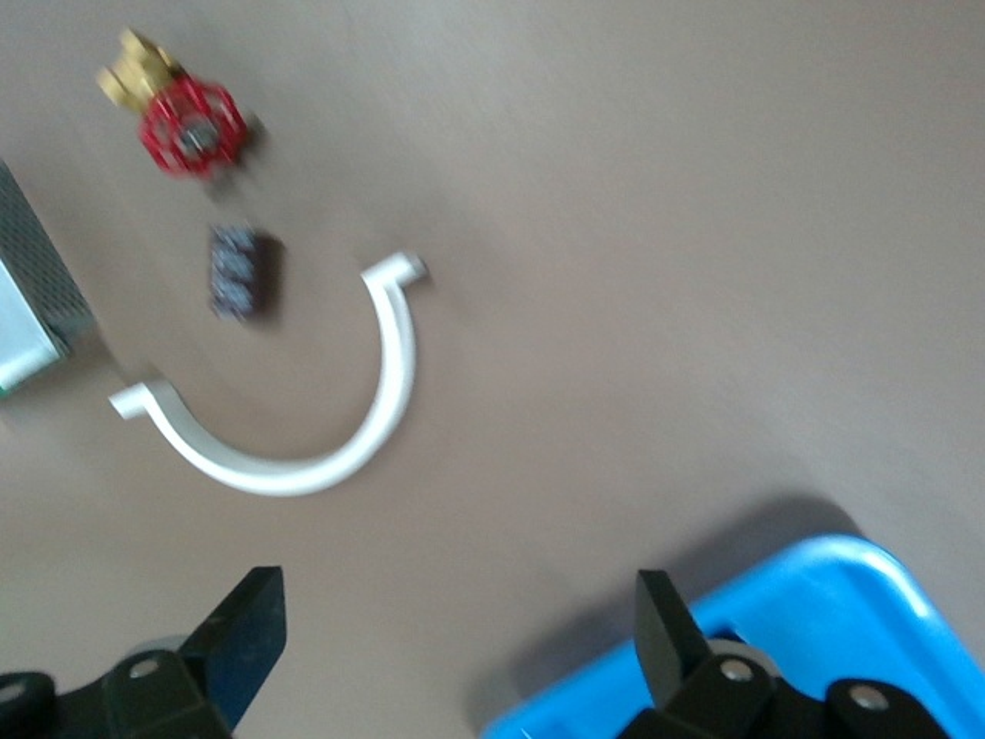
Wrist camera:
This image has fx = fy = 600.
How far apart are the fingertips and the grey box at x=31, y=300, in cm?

The gap is 31.2 centimeters.

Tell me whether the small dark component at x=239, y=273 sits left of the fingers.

yep

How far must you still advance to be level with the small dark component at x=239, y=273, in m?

The small dark component at x=239, y=273: 0.158 meters.

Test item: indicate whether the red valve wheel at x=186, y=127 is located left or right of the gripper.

Left, as far as I can tell.

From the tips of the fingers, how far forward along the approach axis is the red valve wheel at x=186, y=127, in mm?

140 millimeters.

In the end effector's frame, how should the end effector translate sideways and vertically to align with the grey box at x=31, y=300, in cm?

It's 24.6 centimeters left and 8.9 centimeters up in the gripper's frame.

